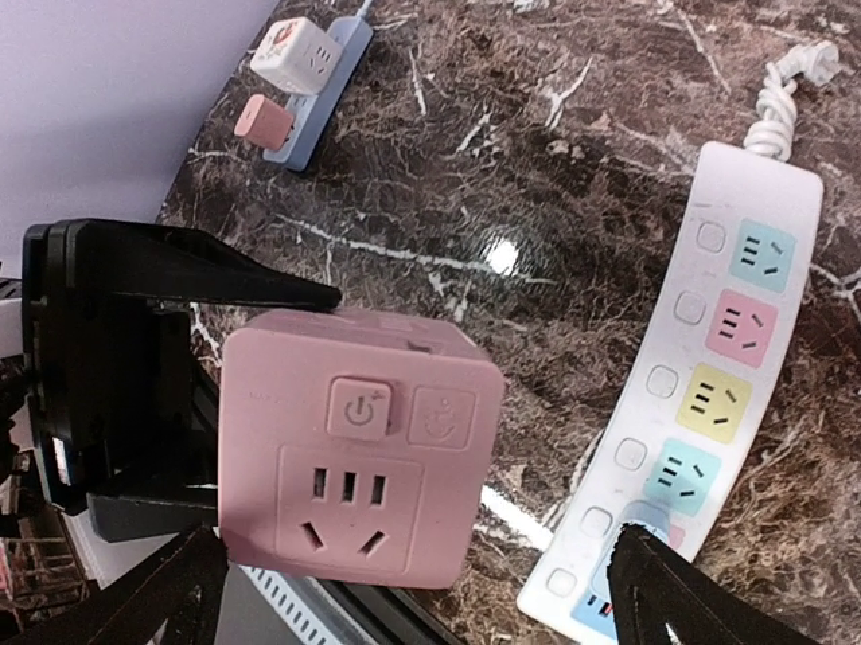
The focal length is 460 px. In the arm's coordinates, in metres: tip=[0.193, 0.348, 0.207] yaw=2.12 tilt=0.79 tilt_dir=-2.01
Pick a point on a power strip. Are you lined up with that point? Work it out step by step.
Power strip: at (713, 364)
Going straight down, the gripper lands at: (426, 553)
Offset right in the image ≈ 0.082 m
Offset up in the image ≈ 0.051 m
Image right, in the arm's axes = (cos(yaw), sin(yaw)) = (cos(2.12), sin(2.12)) = (-0.522, 0.853)
Image up, in the arm's axes = (-sin(yaw), cos(yaw)) = (-0.853, -0.522)
Move = offset right * image right + offset up * image up = 0.082 * (-0.522, 0.853) + 0.051 * (-0.853, -0.522) = (-0.086, 0.043) m
Target = tip + move = (0.193, 0.348) + (-0.086, 0.043) = (0.107, 0.391) m
Length of the move = sqrt((-0.086)^2 + 0.043^2) = 0.096 m
Lined up (within 0.02 m)? 0.096 >= 0.02, so no
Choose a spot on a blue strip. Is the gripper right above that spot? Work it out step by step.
Blue strip: at (323, 96)
Going straight down, the gripper lands at: (426, 553)
Offset right in the image ≈ -0.199 m
Offset up in the image ≈ 0.322 m
Image right, in the arm's axes = (cos(yaw), sin(yaw)) = (cos(2.12), sin(2.12)) = (-0.522, 0.853)
Image up, in the arm's axes = (-sin(yaw), cos(yaw)) = (-0.853, -0.522)
Move = offset right * image right + offset up * image up = -0.199 * (-0.522, 0.853) + 0.322 * (-0.853, -0.522) = (-0.171, -0.338) m
Target = tip + move = (0.193, 0.348) + (-0.171, -0.338) = (0.022, 0.010) m
Length of the move = sqrt((-0.171)^2 + (-0.338)^2) = 0.379 m
Lined up (within 0.02 m)? 0.379 >= 0.02, so no
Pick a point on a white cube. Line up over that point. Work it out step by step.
White cube: at (299, 50)
Going straight down, the gripper lands at: (426, 553)
Offset right in the image ≈ -0.183 m
Offset up in the image ≈ 0.333 m
Image right, in the arm's axes = (cos(yaw), sin(yaw)) = (cos(2.12), sin(2.12)) = (-0.522, 0.853)
Image up, in the arm's axes = (-sin(yaw), cos(yaw)) = (-0.853, -0.522)
Move = offset right * image right + offset up * image up = -0.183 * (-0.522, 0.853) + 0.333 * (-0.853, -0.522) = (-0.189, -0.330) m
Target = tip + move = (0.193, 0.348) + (-0.189, -0.330) = (0.004, 0.018) m
Length of the move = sqrt((-0.189)^2 + (-0.330)^2) = 0.380 m
Lined up before the move (within 0.02 m)? 0.380 >= 0.02, so no
